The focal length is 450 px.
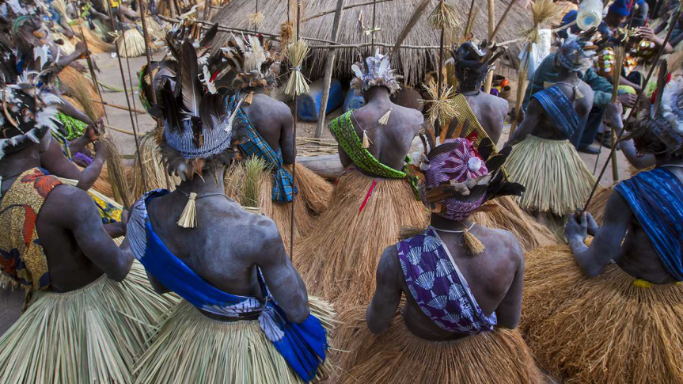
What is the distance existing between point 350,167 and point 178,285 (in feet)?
6.11

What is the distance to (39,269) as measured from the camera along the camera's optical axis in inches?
82.4

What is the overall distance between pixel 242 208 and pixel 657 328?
217cm

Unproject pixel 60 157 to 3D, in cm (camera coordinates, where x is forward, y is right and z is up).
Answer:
(250, -154, 19)

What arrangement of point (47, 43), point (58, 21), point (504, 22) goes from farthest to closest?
point (58, 21) > point (504, 22) > point (47, 43)

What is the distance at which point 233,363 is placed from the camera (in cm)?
187

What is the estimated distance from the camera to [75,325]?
7.30 ft

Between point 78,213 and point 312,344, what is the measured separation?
3.79ft

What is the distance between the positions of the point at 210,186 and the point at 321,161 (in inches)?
112

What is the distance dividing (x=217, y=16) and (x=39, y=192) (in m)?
6.55

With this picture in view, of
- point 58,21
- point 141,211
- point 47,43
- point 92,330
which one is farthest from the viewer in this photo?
point 58,21

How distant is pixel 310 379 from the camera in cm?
206

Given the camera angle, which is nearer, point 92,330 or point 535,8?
point 92,330

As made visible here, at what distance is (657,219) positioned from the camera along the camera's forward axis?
2079 millimetres

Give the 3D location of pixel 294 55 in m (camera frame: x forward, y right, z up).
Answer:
(1.88, -0.20, 0.58)

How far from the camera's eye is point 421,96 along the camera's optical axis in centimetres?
644

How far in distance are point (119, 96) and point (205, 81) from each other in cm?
739

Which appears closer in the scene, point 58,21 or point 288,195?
point 288,195

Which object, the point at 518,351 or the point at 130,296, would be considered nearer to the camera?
the point at 518,351

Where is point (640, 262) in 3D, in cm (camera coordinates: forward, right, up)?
(226, 153, -36)

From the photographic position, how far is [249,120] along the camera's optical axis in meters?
3.21

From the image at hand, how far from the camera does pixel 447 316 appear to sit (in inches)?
67.1

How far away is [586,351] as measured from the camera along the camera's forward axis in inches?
93.5
